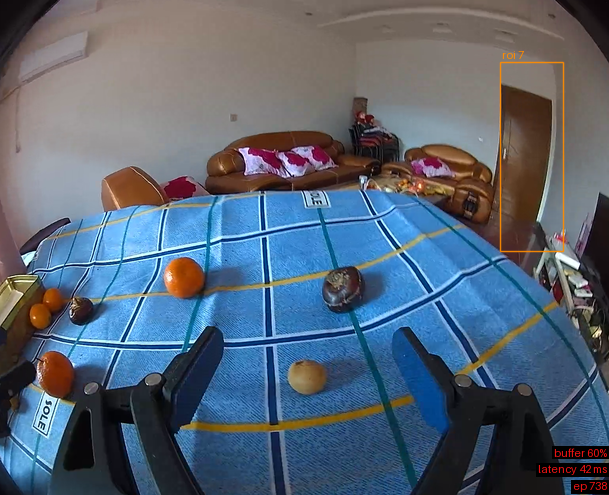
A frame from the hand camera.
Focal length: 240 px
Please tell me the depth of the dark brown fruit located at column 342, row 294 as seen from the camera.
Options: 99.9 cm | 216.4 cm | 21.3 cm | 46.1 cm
21.3 cm
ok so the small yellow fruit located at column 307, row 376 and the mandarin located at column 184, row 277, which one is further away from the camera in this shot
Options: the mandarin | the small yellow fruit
the mandarin
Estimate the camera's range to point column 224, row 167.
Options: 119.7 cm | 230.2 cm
230.2 cm
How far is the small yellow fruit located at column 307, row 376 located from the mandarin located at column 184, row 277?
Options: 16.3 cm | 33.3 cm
16.3 cm
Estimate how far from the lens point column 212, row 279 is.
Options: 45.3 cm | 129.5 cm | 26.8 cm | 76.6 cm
26.8 cm
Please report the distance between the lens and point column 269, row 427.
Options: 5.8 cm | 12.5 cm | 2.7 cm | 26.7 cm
12.5 cm
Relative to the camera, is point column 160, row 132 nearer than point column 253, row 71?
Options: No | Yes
Yes
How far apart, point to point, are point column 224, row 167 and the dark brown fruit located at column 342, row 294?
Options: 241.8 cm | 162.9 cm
241.8 cm
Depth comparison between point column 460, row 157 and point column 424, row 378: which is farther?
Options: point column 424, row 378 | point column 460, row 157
point column 460, row 157
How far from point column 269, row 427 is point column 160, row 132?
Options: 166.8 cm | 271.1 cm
271.1 cm
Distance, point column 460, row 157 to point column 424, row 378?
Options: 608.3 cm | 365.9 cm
365.9 cm
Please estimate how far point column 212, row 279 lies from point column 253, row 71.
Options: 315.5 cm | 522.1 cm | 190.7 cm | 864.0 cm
315.5 cm
